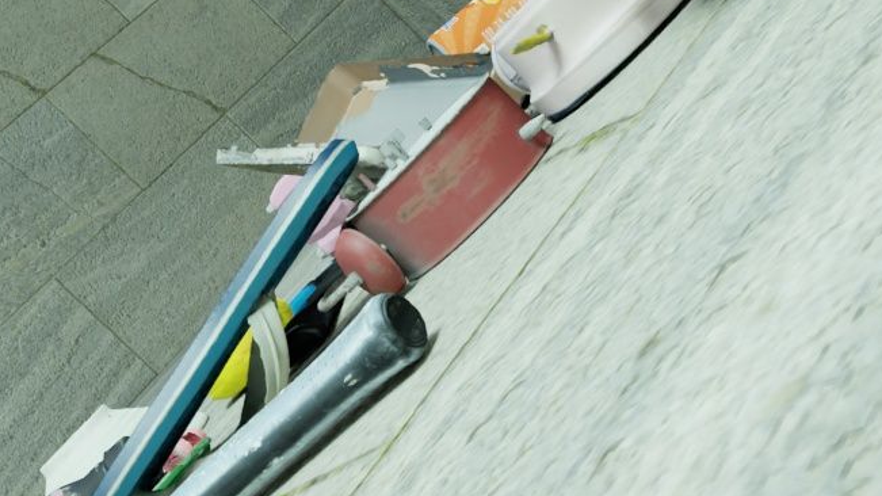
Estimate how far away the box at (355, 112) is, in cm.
83.7
